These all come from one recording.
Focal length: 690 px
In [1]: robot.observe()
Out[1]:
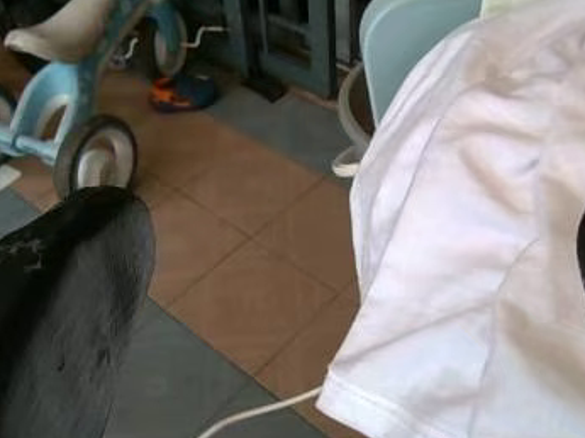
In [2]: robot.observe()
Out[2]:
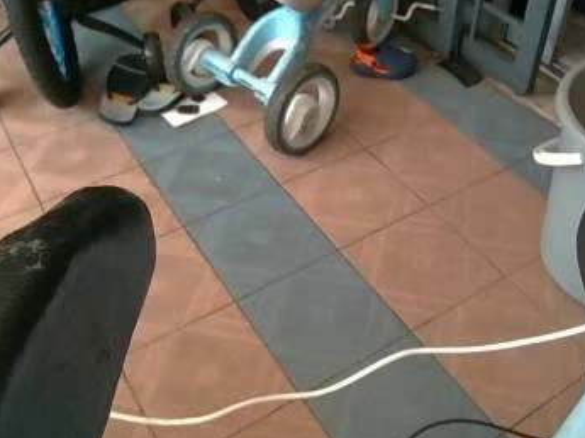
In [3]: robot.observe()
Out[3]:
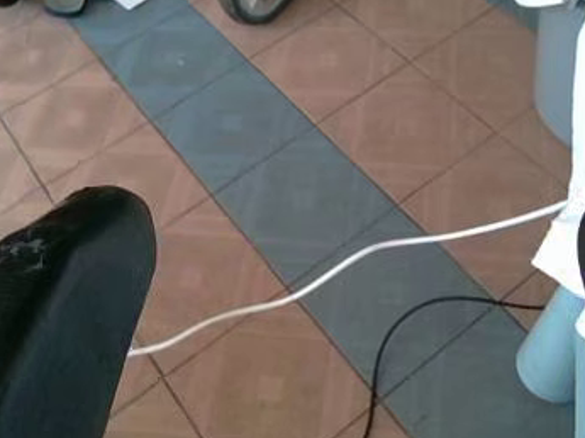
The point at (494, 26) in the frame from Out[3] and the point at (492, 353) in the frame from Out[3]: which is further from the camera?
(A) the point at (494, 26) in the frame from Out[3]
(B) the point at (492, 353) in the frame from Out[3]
A
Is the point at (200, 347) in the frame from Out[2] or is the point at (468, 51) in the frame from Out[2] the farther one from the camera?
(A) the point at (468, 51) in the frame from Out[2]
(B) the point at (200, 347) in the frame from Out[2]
A
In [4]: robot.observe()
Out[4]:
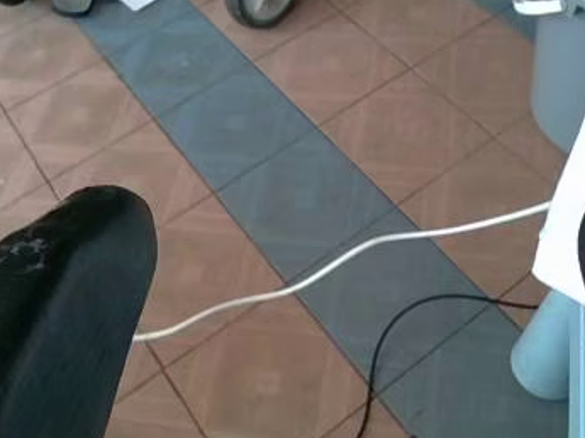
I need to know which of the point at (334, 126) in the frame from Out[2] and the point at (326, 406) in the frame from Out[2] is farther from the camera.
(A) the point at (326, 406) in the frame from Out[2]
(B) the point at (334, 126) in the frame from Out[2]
B
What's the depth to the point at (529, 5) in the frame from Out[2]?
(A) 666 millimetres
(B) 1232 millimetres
B
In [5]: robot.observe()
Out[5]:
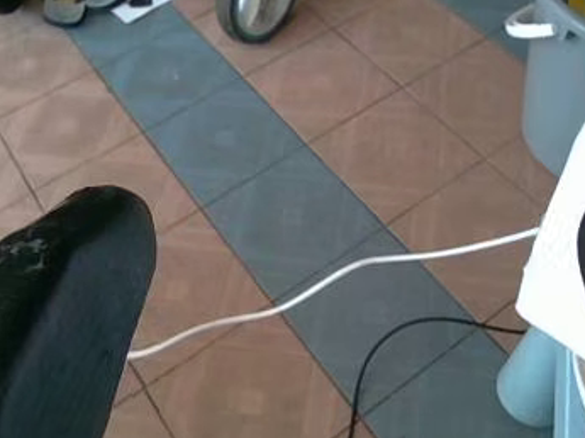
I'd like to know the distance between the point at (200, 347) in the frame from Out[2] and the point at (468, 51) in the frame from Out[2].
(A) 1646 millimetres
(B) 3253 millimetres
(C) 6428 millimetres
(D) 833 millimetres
D
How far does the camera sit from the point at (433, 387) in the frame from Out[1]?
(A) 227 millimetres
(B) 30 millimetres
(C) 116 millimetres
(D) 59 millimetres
A
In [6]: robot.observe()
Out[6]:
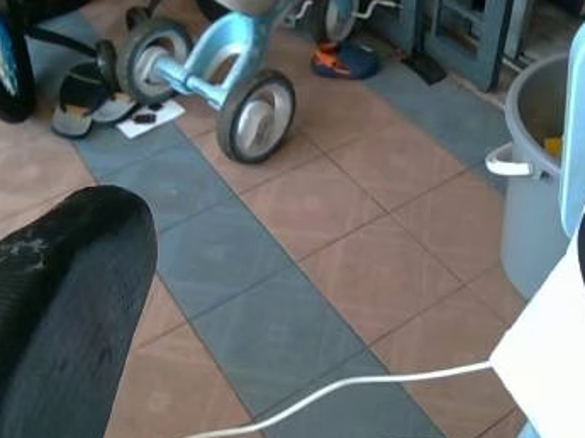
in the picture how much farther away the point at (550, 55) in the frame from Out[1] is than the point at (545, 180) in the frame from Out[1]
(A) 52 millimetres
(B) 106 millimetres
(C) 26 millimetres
A
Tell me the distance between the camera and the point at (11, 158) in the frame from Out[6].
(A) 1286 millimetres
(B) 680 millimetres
A
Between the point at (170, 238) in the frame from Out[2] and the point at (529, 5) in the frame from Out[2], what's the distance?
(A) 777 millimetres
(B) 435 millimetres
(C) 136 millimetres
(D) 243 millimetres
A
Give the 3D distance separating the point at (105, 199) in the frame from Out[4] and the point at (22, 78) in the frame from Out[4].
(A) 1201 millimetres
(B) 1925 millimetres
A
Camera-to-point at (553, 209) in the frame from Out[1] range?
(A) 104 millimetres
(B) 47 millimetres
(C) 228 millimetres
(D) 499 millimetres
C
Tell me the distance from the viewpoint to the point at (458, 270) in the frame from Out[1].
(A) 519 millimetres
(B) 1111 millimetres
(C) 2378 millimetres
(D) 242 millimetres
D
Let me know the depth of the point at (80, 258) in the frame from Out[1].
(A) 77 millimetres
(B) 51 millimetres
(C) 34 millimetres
A
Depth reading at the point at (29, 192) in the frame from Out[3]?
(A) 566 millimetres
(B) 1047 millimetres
B
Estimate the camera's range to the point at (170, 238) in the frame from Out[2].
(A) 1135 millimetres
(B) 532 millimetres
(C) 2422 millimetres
A
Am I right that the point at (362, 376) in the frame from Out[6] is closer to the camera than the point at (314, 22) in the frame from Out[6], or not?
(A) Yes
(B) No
A
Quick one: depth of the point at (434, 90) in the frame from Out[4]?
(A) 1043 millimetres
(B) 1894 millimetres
A
